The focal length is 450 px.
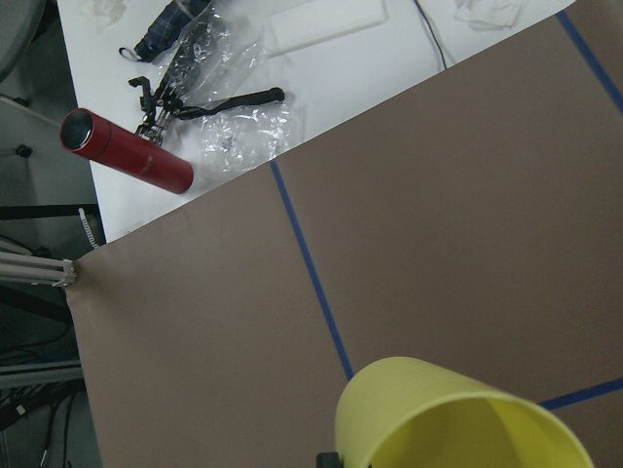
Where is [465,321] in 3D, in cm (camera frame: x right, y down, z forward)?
(17.1, 9.4, 50.5)

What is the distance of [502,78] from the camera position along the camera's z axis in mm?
534

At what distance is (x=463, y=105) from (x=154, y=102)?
1.731 feet

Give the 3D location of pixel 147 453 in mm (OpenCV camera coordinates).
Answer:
(-226, 298, 622)

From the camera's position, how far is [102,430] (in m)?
0.66

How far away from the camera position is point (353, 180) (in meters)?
0.58

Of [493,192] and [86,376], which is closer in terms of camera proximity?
[493,192]

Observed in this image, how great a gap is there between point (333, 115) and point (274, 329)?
345 mm

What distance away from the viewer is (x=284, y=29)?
771 millimetres

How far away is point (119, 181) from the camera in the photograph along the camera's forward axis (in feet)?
2.77

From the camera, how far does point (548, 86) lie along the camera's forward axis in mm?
514

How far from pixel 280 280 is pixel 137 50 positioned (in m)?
0.56

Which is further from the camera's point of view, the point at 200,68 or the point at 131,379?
the point at 200,68

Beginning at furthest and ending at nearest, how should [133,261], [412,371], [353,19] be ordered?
[353,19]
[133,261]
[412,371]

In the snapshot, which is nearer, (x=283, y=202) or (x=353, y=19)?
(x=283, y=202)

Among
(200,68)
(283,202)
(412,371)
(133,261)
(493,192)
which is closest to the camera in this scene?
(412,371)

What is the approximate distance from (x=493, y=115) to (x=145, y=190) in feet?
1.94

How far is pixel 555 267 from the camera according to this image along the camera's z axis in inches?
18.98

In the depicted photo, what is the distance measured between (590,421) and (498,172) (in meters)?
0.28

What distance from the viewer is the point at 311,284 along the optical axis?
1.890ft

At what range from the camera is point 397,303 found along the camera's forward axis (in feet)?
1.75

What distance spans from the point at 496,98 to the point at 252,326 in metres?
0.41

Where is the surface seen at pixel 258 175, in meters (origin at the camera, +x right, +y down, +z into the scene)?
(-0.074, -0.086, 0.628)
